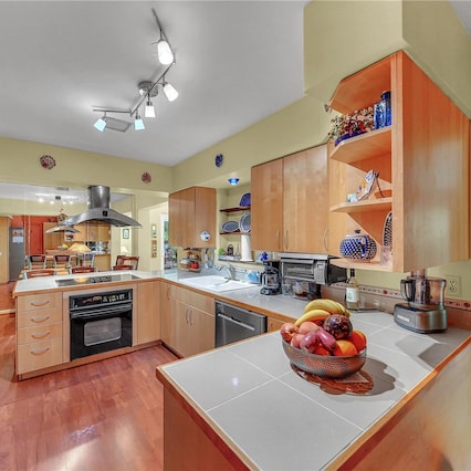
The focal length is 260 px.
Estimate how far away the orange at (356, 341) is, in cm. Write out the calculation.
Edge pixels: (353, 330), (365, 349)
Physical size: about 8.0 cm
Size in the image = sqrt((365 - 353)^2 + (349 - 330)^2) = 22 px
Distance = focal length * physical size / size in the image = 260 * 8.0 / 22 = 94.5 cm
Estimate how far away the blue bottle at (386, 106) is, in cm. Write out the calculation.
Edge pixels: (385, 91), (386, 126)
Physical size: about 14.5 cm
Size in the image = sqrt((386 - 385)^2 + (126 - 91)^2) = 35 px
Distance = focal length * physical size / size in the image = 260 * 14.5 / 35 = 107.7 cm
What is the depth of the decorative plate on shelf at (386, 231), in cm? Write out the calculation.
Edge pixels: (389, 212), (386, 247)
Physical size: about 17.5 cm
Size in the image = sqrt((389 - 386)^2 + (247 - 212)^2) = 35 px
Distance = focal length * physical size / size in the image = 260 * 17.5 / 35 = 130.0 cm
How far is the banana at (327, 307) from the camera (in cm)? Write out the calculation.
Edge pixels: (304, 308), (348, 311)
Physical size: about 20.0 cm
Size in the image = sqrt((348 - 304)^2 + (311 - 308)^2) = 44 px
Distance = focal length * physical size / size in the image = 260 * 20.0 / 44 = 118.2 cm
